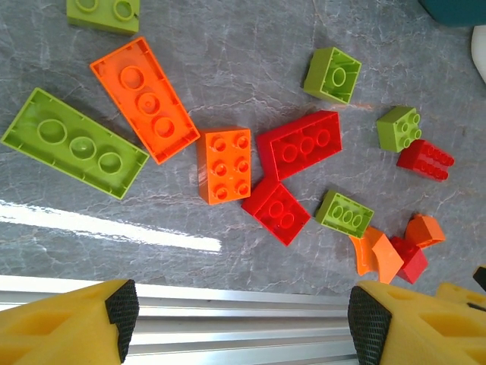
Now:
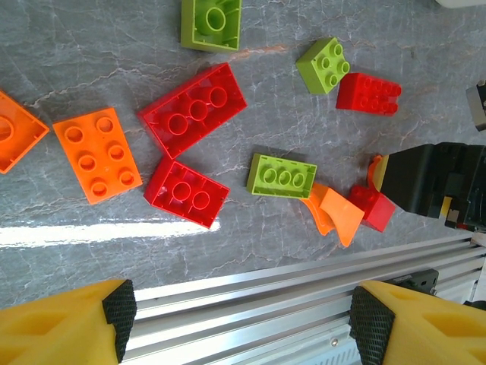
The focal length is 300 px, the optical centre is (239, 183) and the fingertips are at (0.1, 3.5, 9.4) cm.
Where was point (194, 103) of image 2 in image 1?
[305, 139]
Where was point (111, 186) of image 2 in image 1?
[230, 193]
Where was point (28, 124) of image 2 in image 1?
[186, 129]
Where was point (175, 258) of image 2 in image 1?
[244, 267]
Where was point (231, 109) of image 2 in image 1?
[329, 150]
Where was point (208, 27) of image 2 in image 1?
[332, 82]
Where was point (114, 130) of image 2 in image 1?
[247, 148]
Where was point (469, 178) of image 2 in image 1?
out of view
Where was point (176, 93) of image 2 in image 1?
[295, 128]
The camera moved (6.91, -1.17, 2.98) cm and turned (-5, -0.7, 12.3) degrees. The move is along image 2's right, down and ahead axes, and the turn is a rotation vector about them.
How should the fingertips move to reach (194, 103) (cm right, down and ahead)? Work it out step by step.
Match in image 1: (305, 139)
Lens distortion: small
Without the rotation = (305, 139) rotated by (5, 0.7, -12.3) degrees = (296, 98)
Parallax in x = 296 − 194 = 102 px
Pixels from centre = 296 − 239 = 57 px
Depth = (focal length × move right − pixels from centre × move ahead) / parallax = (300 × 6.91 − 57 × 2.98) / 102 = (2073 − 169.86) / 102 = 1903.14 / 102 = 18.7 cm
Right of the camera = (x − centre x) × depth / focal length = (194 − 239) × 18.7 / 300 = -2.8 cm
Down from the camera = (y − centre y) × depth / focal length = (103 − 183) × 18.7 / 300 = -5.0 cm
Offset = (right, down, depth) − fingertips = (-2.8, -5.0, 18.7) − (0.1, 3.5, 9.4) = (-2.9, -8.5, 9.3) cm
Would closing now pinch that exact spot? no
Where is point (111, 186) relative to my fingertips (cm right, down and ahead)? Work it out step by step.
Match in image 1: (230, 193)
Lens distortion: small
Without the rotation = (230, 193) rotated by (5, 0.7, -12.3) degrees = (233, 168)
Parallax in x = 233 − 111 = 122 px
Pixels from centre = 233 − 239 = -6 px
Depth = (focal length × move right − pixels from centre × move ahead) / parallax = (300 × 6.91 − (-6) × 2.98) / 122 = (2073 − (-17.88)) / 122 = 2090.88 / 122 = 17.1 cm
Right of the camera = (x − centre x) × depth / focal length = (111 − 239) × 17.1 / 300 = -7.3 cm
Down from the camera = (y − centre y) × depth / focal length = (186 − 183) × 17.1 / 300 = 0.2 cm
Offset = (right, down, depth) − fingertips = (-7.3, 0.2, 17.1) − (0.1, 3.5, 9.4) = (-7.4, -3.3, 7.7) cm
Would closing now pinch that exact spot? no
